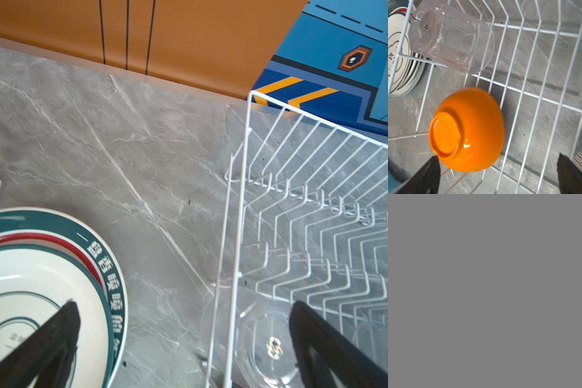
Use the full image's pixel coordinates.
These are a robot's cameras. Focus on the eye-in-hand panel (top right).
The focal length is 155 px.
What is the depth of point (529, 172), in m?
0.22
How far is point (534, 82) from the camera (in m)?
0.23
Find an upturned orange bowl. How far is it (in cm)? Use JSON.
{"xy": [467, 130], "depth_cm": 18.5}
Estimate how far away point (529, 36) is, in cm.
24.1
